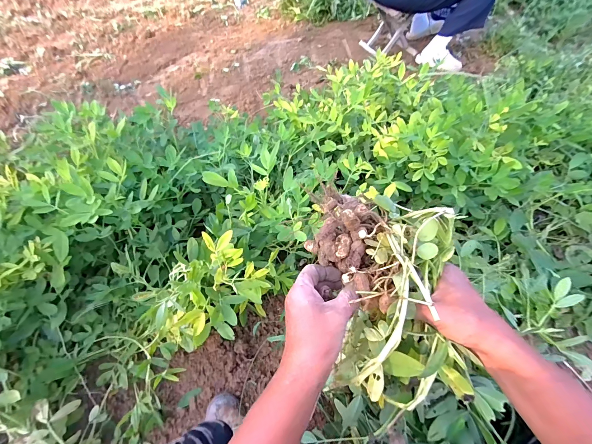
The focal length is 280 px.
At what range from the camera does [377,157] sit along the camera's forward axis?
31.91 inches

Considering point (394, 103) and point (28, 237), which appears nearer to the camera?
point (28, 237)

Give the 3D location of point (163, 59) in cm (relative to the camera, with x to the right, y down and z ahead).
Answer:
(-80.5, -98.6, 174.2)

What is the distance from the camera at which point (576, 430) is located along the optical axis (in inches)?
9.12

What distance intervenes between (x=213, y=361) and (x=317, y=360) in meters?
0.570

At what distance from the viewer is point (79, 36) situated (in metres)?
1.922

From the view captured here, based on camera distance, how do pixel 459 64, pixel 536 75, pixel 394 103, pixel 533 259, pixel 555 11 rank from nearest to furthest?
1. pixel 533 259
2. pixel 394 103
3. pixel 536 75
4. pixel 459 64
5. pixel 555 11

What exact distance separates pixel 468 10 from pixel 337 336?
1937 millimetres

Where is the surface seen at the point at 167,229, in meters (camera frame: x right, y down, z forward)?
(-0.350, 0.020, 0.780)

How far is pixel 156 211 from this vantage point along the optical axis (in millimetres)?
792

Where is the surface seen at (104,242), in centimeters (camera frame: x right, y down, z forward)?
(-49.7, 5.5, 74.6)

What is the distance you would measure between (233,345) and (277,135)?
0.638 metres

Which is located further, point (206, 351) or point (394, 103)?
point (394, 103)

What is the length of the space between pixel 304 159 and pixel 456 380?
0.723 meters

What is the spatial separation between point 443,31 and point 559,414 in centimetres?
192.9

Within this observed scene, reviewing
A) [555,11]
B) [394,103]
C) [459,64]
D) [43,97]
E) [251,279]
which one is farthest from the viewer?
[555,11]

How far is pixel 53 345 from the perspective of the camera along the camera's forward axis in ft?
2.356

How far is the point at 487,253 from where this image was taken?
2.655 feet

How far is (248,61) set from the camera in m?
1.723

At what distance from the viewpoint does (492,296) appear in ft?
2.185

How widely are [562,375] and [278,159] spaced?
2.680ft

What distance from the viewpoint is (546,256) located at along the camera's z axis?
2.469 ft

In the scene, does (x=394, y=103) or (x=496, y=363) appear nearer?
(x=496, y=363)
